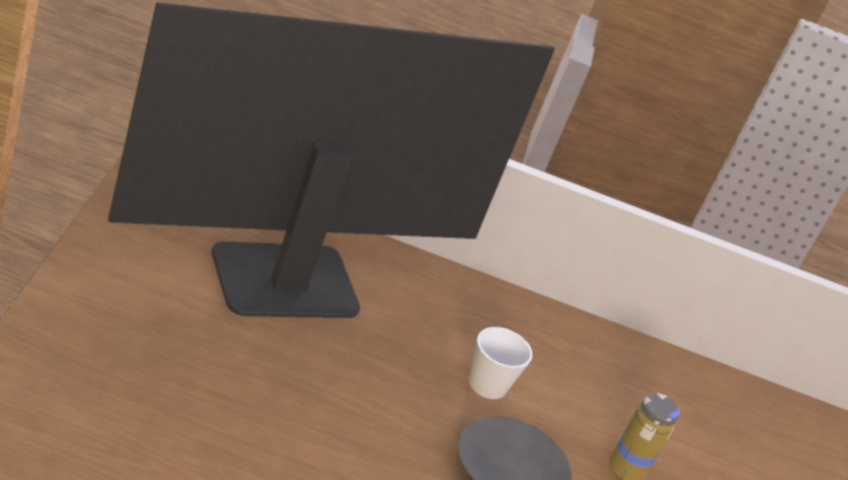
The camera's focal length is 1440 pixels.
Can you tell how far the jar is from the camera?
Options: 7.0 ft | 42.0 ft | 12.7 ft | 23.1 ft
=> 7.0 ft
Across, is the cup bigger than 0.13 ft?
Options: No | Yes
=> Yes
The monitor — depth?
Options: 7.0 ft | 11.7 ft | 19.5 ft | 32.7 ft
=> 7.0 ft
